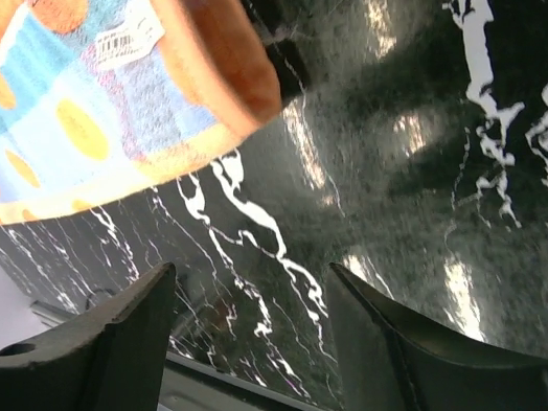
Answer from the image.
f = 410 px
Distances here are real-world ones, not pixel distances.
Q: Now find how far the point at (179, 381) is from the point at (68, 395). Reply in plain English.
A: The real-world distance between the point at (68, 395) and the point at (179, 381) is approximately 45.5 cm.
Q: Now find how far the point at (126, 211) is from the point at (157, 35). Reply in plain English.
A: The real-world distance between the point at (157, 35) and the point at (126, 211) is approximately 17.0 cm.
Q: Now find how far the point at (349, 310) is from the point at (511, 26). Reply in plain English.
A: The real-world distance between the point at (511, 26) and the point at (349, 310) is approximately 8.3 cm.
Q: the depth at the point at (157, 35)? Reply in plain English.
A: The point at (157, 35) has a depth from the camera of 15.0 cm.
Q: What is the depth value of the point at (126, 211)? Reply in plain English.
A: The camera sees the point at (126, 211) at a depth of 29.2 cm.
